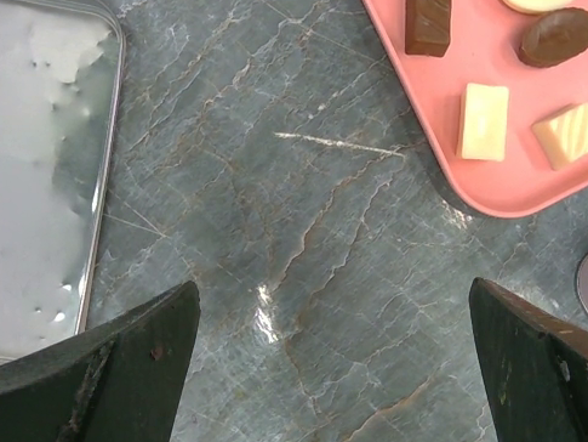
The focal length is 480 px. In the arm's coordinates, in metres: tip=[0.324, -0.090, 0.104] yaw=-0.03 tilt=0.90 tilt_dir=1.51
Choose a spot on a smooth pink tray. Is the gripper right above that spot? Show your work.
Smooth pink tray: at (496, 190)
Going straight down, the gripper lands at: (329, 274)
Gap right in the picture ≈ 0.086 m
Gap up in the picture ≈ 0.043 m
Picture right, in the arm's axes = (cos(yaw), sin(yaw)) = (cos(-0.03), sin(-0.03)) = (1.000, -0.030)
Picture up, in the arm's axes = (-sin(yaw), cos(yaw)) = (0.030, 1.000)
Move = gap right × picture right + gap up × picture up = 0.086 × (1.000, -0.030) + 0.043 × (0.030, 1.000) = (0.087, 0.040) m
Target = tip + move = (0.324, -0.090) + (0.087, 0.040) = (0.411, -0.050) m
Length of the move = √(0.087² + 0.040²) = 0.096 m
Lined up (within 0.02 m)? 0.096 ≥ 0.02, so no
